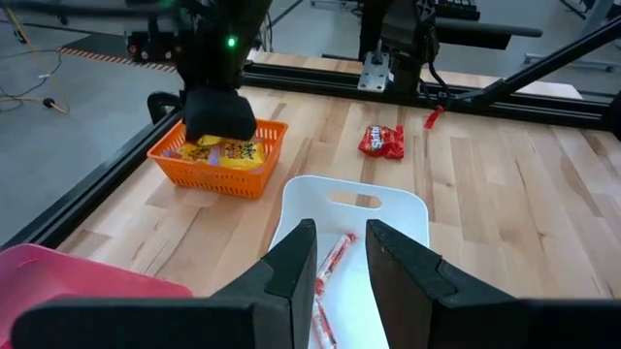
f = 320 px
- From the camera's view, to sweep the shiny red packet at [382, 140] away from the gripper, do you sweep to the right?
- yes
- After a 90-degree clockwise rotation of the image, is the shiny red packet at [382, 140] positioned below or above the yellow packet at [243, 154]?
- below
